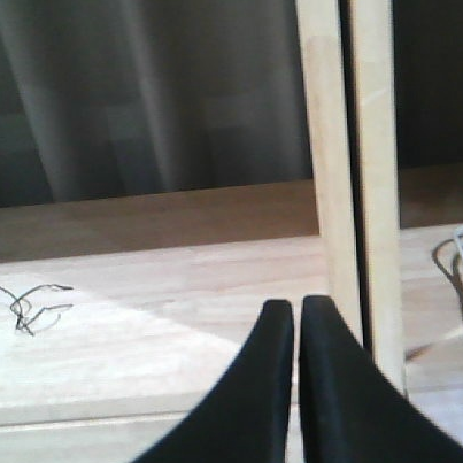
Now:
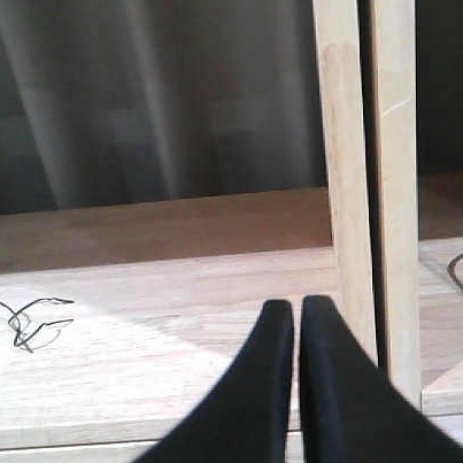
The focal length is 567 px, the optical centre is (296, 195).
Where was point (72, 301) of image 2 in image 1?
[72, 287]
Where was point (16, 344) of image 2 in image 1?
[18, 327]
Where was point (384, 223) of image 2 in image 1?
[366, 206]
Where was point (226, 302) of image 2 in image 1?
[220, 287]
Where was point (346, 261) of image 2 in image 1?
[331, 242]
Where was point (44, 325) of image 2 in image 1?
[44, 310]
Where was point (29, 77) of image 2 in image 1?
[27, 74]
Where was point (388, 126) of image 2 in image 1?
[368, 114]
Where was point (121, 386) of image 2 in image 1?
[119, 365]
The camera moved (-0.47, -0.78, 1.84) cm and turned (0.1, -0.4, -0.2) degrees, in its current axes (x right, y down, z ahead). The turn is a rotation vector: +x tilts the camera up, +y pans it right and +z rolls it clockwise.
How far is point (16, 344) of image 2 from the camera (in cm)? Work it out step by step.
Match in image 1: (18, 327)
Lens distortion: small
With the camera's turn undone = (18, 327) rotated by (-0.1, 0.4, 0.2) degrees = (22, 327)
Parallax in y = 327 - 344 = -17 px
Pixels from centre = 327 - 195 = 132 px
Depth = (focal length * move down - pixels from centre * move ahead) / parallax = (567 * (-0.78) - 132 * 1.84) / (-17) = (-442.26 - 242.88) / (-17) = -685.14 / (-17) = 40.3 cm
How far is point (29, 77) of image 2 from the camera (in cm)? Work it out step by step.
Match in image 1: (27, 74)
Lens distortion: small
With the camera's turn undone = (27, 74) rotated by (-0.1, 0.4, 0.2) degrees = (32, 75)
Parallax in x = 32 - 29 = 3 px, too small to triangulate
Estimated depth ~ 63.0 cm
